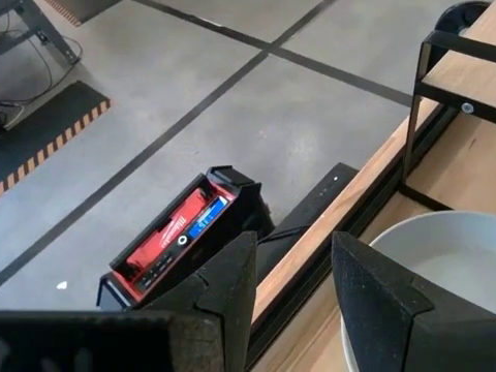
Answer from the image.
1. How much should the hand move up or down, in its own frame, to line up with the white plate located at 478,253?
Down 9.7 centimetres.
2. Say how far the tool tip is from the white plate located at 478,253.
Roughly 25.2 centimetres.
